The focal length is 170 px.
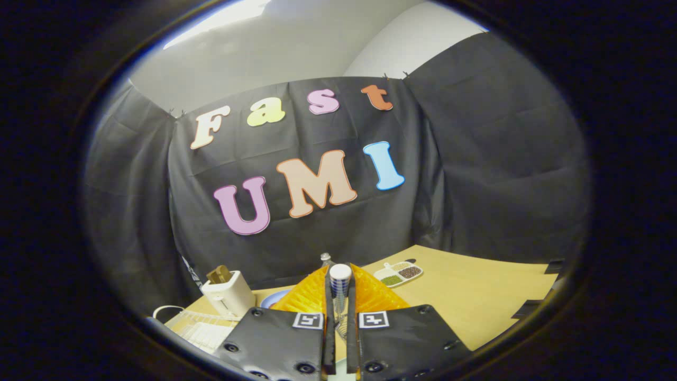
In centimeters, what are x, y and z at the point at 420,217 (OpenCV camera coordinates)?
(46.0, 13.1, 94.2)

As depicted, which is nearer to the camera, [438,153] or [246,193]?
[246,193]

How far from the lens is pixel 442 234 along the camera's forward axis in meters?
0.911

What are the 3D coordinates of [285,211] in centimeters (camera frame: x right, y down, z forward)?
(-28.8, 8.2, 84.4)

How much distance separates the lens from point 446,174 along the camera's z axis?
966 mm

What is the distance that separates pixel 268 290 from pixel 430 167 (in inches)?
47.26

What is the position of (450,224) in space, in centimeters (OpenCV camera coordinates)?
(69.3, 19.8, 94.8)

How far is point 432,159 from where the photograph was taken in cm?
98.3

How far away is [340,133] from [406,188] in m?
0.531

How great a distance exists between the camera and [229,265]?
0.747 metres

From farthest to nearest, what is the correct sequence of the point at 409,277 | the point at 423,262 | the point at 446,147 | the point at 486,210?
the point at 446,147, the point at 486,210, the point at 423,262, the point at 409,277

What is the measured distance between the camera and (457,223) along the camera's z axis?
925 millimetres

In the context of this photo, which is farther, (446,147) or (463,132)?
(446,147)

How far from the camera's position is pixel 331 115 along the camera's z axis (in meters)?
0.944

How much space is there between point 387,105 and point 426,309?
1.291 m

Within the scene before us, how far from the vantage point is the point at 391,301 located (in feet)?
0.262

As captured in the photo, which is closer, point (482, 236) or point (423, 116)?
point (482, 236)

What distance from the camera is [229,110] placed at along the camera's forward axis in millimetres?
797

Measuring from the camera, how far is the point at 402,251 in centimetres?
88.9

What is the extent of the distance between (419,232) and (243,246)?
39.21 inches

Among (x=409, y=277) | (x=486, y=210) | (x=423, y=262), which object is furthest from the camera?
(x=486, y=210)

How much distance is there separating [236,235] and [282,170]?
1.548 feet

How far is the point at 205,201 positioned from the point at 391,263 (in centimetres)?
103.9
